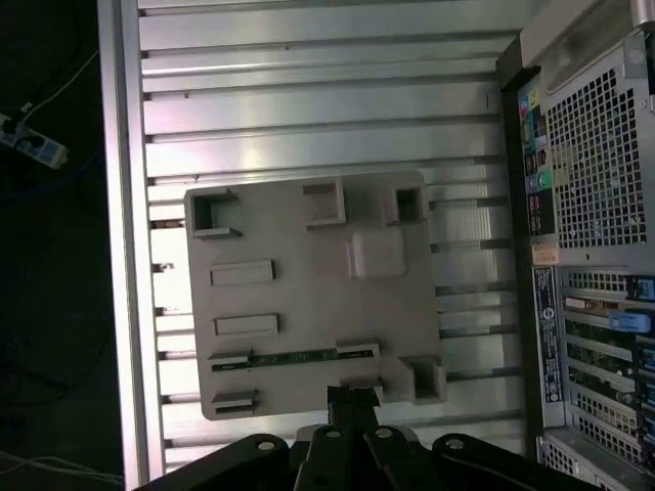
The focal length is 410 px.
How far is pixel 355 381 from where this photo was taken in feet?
1.173

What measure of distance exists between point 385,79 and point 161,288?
0.929 ft

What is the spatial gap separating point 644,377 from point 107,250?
125.1cm

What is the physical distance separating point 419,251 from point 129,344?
0.901ft

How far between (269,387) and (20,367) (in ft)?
3.868

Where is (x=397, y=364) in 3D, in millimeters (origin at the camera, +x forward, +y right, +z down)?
(362, 63, 102)

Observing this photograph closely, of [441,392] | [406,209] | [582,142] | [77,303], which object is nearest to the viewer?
[582,142]

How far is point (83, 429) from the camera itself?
3.829 ft

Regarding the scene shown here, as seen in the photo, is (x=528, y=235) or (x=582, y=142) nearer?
(x=582, y=142)

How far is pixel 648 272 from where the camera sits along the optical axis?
0.765 ft

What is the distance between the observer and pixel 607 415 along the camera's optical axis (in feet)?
0.982

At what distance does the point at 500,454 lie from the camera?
106 mm

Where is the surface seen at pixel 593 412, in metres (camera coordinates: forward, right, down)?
(0.315, 0.209, 0.128)

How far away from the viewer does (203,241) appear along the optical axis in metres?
0.360

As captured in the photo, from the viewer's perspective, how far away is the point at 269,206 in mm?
363

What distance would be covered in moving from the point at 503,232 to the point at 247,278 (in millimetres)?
238

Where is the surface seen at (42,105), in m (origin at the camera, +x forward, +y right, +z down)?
(1.192, -0.849, -0.431)

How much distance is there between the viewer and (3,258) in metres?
1.161

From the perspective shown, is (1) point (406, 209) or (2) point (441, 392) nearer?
(2) point (441, 392)

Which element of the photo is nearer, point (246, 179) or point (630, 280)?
point (630, 280)

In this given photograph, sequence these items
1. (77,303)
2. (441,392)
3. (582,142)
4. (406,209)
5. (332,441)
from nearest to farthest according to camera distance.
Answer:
(332,441) → (582,142) → (441,392) → (406,209) → (77,303)

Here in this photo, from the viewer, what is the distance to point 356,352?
345 millimetres

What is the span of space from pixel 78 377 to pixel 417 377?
1.179m
